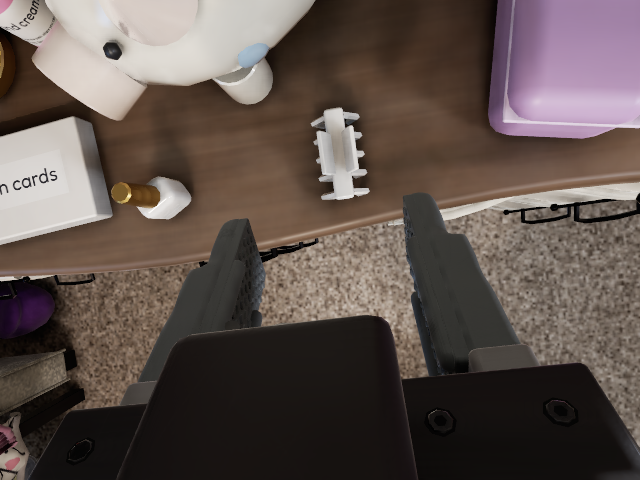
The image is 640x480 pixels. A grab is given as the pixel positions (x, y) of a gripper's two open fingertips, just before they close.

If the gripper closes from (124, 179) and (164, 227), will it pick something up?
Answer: Yes

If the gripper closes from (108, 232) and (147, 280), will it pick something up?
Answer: No

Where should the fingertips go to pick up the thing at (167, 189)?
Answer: [[132, 222], [172, 171]]

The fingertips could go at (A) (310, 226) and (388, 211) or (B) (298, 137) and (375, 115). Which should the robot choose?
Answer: B

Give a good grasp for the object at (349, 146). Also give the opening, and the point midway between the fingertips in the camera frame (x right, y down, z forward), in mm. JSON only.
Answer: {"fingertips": [[302, 165], [381, 152]], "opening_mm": 52, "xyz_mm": [14, -53, 268]}

